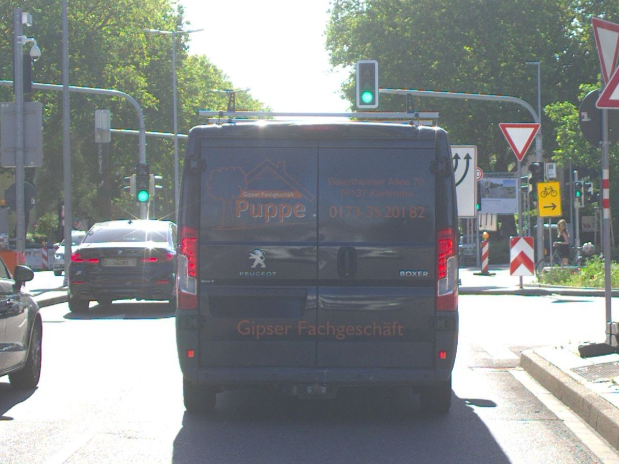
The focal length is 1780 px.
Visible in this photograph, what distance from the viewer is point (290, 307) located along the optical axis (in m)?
12.4

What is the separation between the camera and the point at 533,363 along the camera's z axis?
18.1m

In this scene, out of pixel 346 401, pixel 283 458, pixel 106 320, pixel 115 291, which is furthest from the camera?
pixel 115 291

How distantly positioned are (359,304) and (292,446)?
46.2 inches

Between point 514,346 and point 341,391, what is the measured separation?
319 inches

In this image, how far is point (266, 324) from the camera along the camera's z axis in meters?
12.3

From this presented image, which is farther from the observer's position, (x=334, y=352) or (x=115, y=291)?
(x=115, y=291)

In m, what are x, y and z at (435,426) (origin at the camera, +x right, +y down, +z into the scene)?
(0.90, 1.39, 12.81)

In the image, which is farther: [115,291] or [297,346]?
[115,291]

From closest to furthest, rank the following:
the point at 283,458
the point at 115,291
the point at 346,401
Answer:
the point at 283,458 < the point at 346,401 < the point at 115,291

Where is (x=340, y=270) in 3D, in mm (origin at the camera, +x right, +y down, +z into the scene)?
(213, 265, 12276)

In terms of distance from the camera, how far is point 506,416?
13.3 metres

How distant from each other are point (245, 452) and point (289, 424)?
152 centimetres

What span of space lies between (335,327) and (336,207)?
2.73ft

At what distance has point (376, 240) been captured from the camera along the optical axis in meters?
12.3

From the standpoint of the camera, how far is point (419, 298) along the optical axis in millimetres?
12276

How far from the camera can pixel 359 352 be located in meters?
12.3

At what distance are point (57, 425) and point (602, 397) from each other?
4014 millimetres

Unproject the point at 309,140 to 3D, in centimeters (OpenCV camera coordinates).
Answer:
(0, -63, 1229)

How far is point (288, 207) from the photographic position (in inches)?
485

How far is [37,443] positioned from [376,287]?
8.29ft

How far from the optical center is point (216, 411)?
13.0 m
